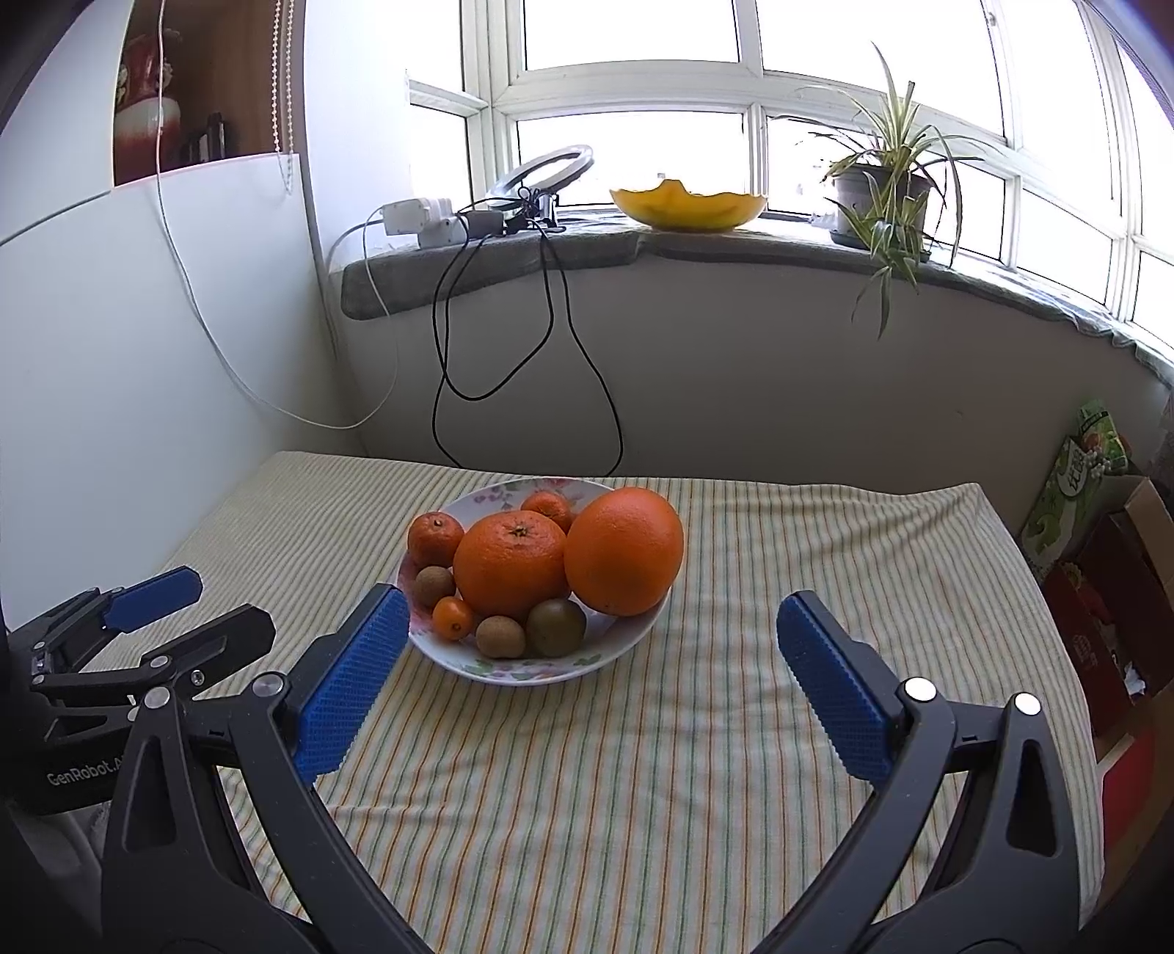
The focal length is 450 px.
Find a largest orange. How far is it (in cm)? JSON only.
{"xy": [625, 544], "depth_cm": 21.7}
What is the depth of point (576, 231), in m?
0.475
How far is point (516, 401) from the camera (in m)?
0.575
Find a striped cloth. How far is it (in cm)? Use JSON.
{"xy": [662, 800], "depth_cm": 16.8}
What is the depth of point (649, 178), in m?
1.038
